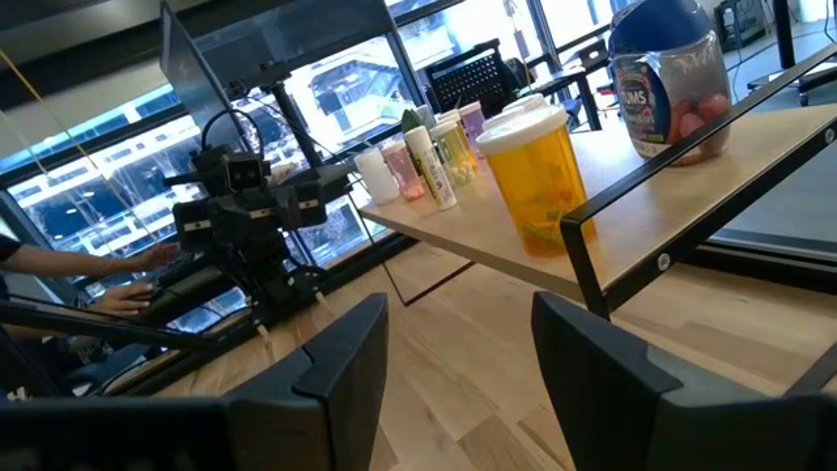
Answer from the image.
**In image terms, is the white cap located at <527, 128> left of the end effector? (Y/N)**
N

**In image terms, is the pink bottle located at <396, 155> left of the end effector? (Y/N)**
Y

**How far does the arm still need to advance before the fingertips are even with the white cap located at <527, 128>? Round it.**
10 cm

**Find the depth of the pink bottle located at <396, 155>. Round it.**
44 cm

